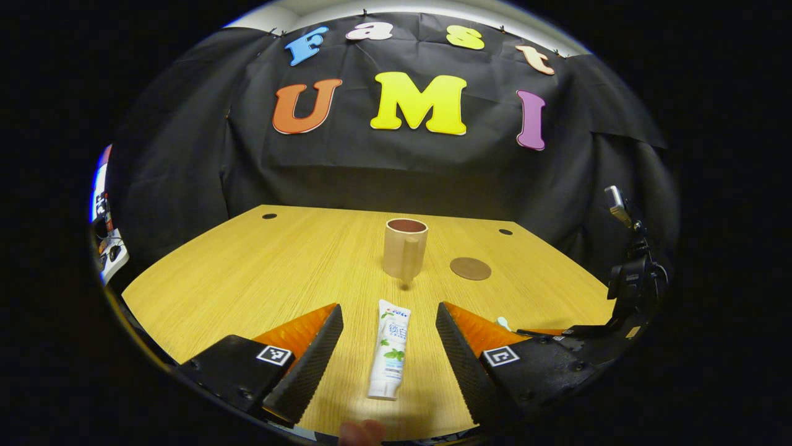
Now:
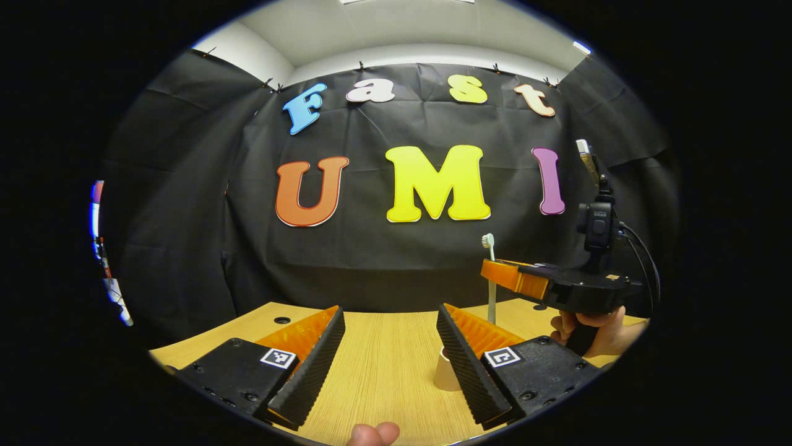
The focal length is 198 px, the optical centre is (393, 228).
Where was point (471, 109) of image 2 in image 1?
[465, 52]
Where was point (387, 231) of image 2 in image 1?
[370, 135]
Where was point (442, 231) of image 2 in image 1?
[418, 140]
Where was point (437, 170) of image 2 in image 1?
[420, 91]
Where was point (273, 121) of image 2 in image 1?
[275, 58]
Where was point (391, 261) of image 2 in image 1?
[370, 162]
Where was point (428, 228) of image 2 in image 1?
[406, 135]
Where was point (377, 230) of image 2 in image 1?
[361, 134]
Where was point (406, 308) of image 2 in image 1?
[379, 205]
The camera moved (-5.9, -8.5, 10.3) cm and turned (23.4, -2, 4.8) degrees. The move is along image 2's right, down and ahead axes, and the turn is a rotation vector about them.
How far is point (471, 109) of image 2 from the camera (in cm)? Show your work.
In image 1: (465, 52)
Lens distortion: too large to triangulate
Depth by eye ~ 64.0 cm
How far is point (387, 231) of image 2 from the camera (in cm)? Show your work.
In image 1: (370, 135)
Lens distortion: too large to triangulate
Depth by eye ~ 58.1 cm
